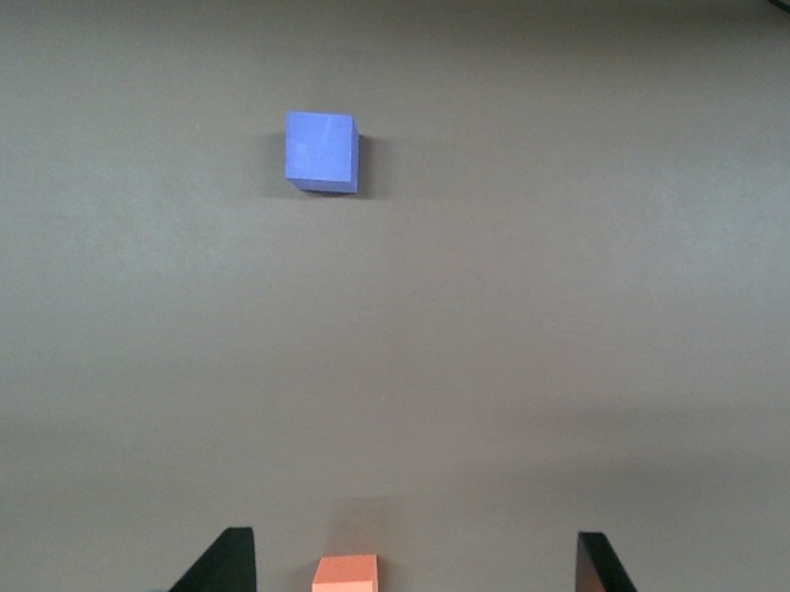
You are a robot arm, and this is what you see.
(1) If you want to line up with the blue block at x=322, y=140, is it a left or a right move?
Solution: Left
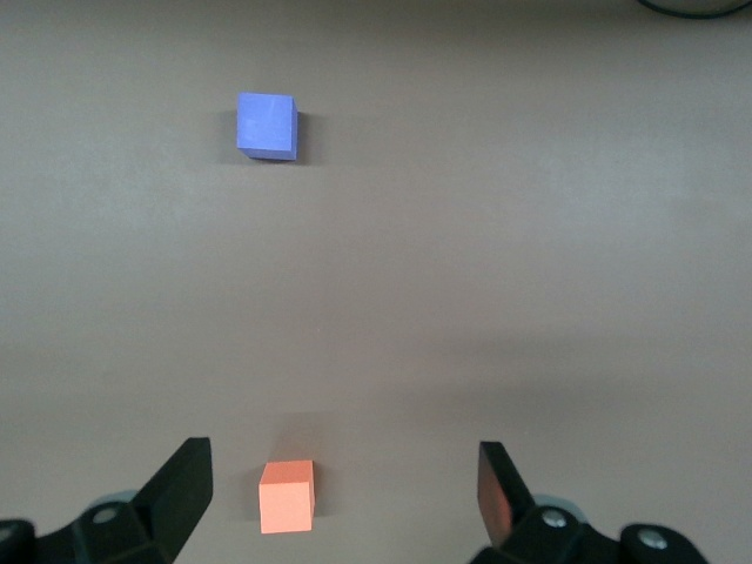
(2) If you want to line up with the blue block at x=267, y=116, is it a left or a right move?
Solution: Left
